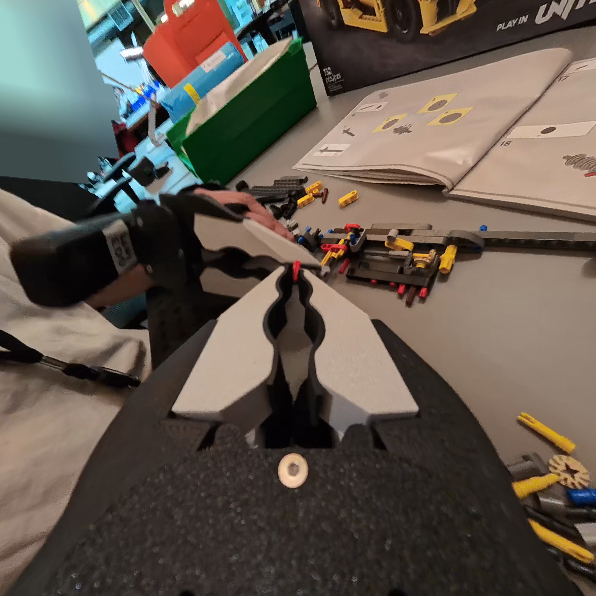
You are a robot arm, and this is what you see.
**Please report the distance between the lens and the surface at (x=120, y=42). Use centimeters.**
427.8 cm

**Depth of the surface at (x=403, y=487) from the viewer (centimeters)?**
4.7 cm

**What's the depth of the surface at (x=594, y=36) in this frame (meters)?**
0.259 m

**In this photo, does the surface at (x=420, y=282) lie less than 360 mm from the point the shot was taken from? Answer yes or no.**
Yes

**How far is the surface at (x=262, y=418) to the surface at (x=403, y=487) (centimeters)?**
3.9 cm

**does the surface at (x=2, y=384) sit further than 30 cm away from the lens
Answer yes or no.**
No

